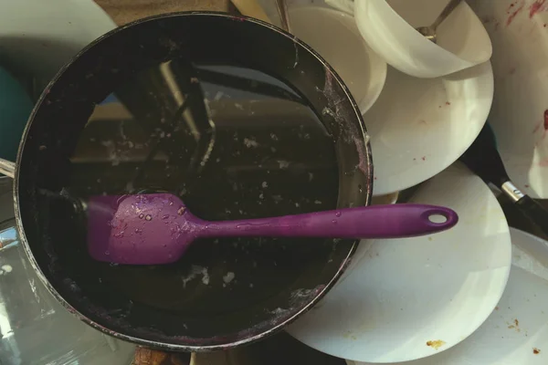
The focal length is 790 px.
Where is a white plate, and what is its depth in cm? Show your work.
Pixel: (417, 282)
Endpoints: (328, 353), (503, 214)
Size in the image = √((503 - 328)² + (353 - 214)²) = 223 px
True size ≈ 19.1 cm
Distance = focal length × true size / size in the image = 790 × 19.1 / 223 = 67.7 cm
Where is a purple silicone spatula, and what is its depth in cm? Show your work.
Pixel: (178, 226)
Endpoints: (88, 229), (458, 218)
Size in the image = √((458 - 88)² + (229 - 218)²) = 370 px
True size ≈ 28.5 cm
Distance = focal length × true size / size in the image = 790 × 28.5 / 370 = 60.9 cm
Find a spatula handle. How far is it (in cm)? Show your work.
Pixel: (344, 223)
Endpoints: (202, 232), (458, 217)
Size in the image = √((458 - 202)² + (232 - 217)²) = 256 px
True size ≈ 17.5 cm
Distance = focal length × true size / size in the image = 790 × 17.5 / 256 = 54.0 cm
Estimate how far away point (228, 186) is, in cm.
64.8
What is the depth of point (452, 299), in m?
0.673
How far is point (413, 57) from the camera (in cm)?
61.6
